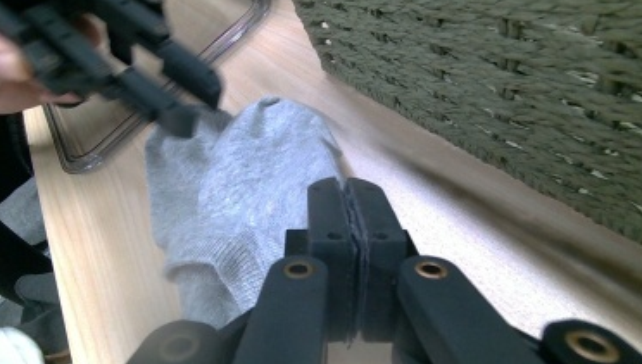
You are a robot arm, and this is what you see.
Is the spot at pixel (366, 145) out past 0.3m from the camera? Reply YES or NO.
NO.
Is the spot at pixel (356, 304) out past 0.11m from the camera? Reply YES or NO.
NO.
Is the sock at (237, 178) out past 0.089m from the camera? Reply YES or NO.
YES.
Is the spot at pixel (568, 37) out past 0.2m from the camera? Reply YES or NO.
NO.
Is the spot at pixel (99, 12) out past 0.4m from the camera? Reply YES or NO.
NO.
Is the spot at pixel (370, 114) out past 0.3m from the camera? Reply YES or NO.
NO.
